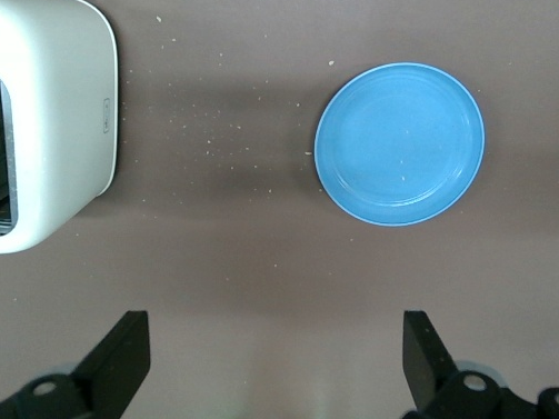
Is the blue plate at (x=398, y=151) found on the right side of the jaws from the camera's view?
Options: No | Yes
Yes
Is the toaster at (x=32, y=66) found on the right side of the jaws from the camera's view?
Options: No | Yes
No
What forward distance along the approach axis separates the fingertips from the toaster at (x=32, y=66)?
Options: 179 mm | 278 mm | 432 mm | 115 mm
179 mm
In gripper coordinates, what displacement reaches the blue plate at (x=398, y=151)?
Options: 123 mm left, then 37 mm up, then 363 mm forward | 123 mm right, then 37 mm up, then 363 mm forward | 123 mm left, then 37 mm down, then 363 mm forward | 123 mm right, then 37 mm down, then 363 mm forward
123 mm right, then 37 mm up, then 363 mm forward
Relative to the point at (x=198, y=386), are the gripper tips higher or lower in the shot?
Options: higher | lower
higher
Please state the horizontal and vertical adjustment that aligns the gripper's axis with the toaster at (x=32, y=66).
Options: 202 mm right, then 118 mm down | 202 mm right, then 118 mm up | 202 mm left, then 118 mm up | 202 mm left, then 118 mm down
202 mm left, then 118 mm up
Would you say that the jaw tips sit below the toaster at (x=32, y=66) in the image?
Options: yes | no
yes
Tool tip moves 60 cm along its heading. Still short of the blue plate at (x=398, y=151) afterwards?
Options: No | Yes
No
